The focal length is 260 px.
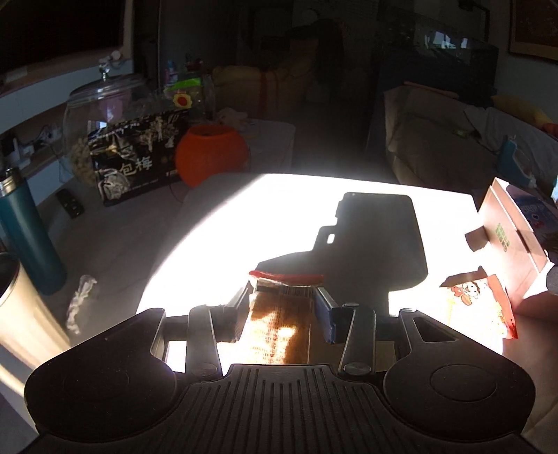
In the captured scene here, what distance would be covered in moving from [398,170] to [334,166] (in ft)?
1.492

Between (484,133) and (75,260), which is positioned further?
(484,133)

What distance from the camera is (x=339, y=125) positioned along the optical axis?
2.215 meters

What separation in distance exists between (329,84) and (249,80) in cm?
56.7

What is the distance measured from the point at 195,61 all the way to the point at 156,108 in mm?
3157

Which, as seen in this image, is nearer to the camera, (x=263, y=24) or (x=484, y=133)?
(x=484, y=133)

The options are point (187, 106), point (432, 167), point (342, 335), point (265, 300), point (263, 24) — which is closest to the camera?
point (342, 335)

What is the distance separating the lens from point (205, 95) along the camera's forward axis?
1.670ft

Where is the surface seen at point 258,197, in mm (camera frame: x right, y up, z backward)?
(-25, 37, -292)

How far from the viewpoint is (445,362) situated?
0.054 metres

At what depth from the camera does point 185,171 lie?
1.547 feet

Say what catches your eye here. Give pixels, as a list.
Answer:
- brown snack packet (279, 324)

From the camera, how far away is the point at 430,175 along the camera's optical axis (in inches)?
39.14

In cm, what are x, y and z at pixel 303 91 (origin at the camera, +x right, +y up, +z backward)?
(15.7, 95.3, -161.8)

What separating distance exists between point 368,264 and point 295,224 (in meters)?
0.082

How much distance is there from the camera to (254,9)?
3.652m

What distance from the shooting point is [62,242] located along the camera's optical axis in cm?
35.8

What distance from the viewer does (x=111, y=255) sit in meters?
0.353
